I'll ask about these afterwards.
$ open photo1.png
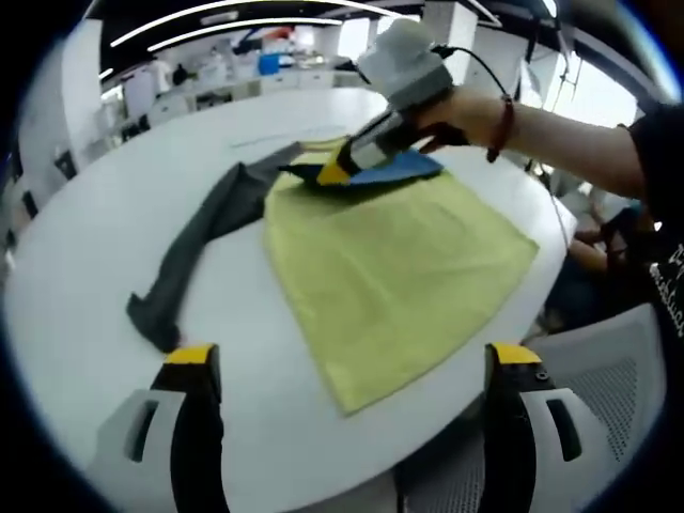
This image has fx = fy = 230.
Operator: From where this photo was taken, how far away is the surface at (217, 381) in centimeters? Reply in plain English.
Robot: Judging by eye, the surface at (217, 381) is 8.4 centimeters from the camera.
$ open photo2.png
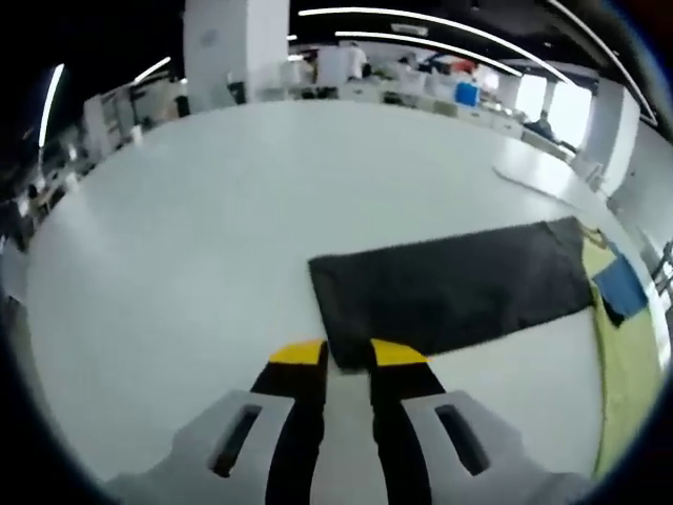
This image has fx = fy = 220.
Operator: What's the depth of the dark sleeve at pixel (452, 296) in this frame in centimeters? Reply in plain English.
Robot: In camera coordinates, the dark sleeve at pixel (452, 296) has a depth of 14.8 centimeters.
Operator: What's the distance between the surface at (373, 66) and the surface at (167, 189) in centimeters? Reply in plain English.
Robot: Straight-line distance, the surface at (373, 66) to the surface at (167, 189): 670.0 centimeters.
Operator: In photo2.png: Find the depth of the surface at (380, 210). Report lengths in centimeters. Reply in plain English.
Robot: The surface at (380, 210) sits 22.2 centimeters from the camera.
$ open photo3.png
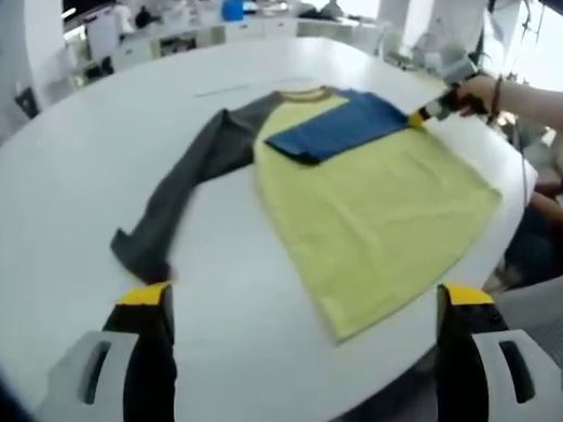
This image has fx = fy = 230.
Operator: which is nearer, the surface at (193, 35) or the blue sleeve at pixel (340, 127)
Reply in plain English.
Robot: Comparing the surface at (193, 35) and the blue sleeve at pixel (340, 127), the smaller distance from the camera belongs to the blue sleeve at pixel (340, 127).
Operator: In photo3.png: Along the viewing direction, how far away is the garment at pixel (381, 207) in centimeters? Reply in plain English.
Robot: Looking through the camera, the garment at pixel (381, 207) is about 25.1 centimeters away.
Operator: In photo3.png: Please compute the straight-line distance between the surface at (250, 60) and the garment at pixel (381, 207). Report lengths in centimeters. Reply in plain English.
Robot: The distance separating the surface at (250, 60) and the garment at pixel (381, 207) is roughly 62.6 centimeters.
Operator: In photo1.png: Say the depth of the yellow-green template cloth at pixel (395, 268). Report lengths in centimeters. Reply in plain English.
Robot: The yellow-green template cloth at pixel (395, 268) lies at roughly 23.3 centimeters from the camera.
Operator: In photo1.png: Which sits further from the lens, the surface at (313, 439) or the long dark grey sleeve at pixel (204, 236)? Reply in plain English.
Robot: Between the long dark grey sleeve at pixel (204, 236) and the surface at (313, 439), the one lying at greater depth is the long dark grey sleeve at pixel (204, 236).
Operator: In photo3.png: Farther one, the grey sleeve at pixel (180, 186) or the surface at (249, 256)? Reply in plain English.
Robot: Of the pair the grey sleeve at pixel (180, 186) and the surface at (249, 256), the one farther out is the grey sleeve at pixel (180, 186).
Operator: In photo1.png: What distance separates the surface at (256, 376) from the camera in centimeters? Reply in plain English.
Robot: Relative to the camera, the surface at (256, 376) sits at a depth of 14.8 centimeters.
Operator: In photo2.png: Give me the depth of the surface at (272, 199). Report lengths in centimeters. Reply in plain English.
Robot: The distance from the camera to the surface at (272, 199) is 23.2 centimeters.
